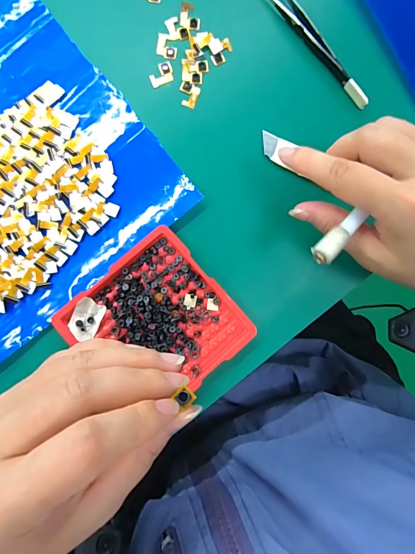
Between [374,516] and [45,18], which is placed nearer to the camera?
[374,516]

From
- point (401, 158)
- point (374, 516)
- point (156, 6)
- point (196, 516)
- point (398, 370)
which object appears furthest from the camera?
point (398, 370)

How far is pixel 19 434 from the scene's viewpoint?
128 millimetres

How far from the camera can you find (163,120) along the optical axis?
24.1 cm

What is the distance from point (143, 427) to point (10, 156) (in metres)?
0.21

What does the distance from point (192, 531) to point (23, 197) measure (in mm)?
240

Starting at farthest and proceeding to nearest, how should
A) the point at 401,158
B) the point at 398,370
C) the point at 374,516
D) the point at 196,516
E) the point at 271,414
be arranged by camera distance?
the point at 398,370 → the point at 271,414 → the point at 196,516 → the point at 374,516 → the point at 401,158

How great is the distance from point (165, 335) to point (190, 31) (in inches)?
8.70

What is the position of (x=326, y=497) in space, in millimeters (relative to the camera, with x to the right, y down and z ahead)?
(69, 126, 202)

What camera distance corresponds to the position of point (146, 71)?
0.24 meters

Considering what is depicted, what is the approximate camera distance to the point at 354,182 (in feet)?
0.54

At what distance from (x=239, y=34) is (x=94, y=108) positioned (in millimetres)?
121

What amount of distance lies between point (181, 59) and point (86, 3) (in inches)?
3.15

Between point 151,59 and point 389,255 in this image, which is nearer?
point 389,255

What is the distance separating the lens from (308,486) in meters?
0.21

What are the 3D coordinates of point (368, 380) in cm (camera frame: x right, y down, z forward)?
(16.1, 10.2, 33.9)

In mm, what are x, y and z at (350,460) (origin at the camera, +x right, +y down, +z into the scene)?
(98, 124, 235)

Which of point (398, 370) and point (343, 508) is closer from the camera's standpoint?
point (343, 508)

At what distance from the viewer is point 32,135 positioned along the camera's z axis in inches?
9.37

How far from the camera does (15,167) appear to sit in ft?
0.78

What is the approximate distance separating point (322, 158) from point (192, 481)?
0.812 ft

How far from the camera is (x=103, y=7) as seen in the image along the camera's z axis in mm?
238

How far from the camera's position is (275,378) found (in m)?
0.33
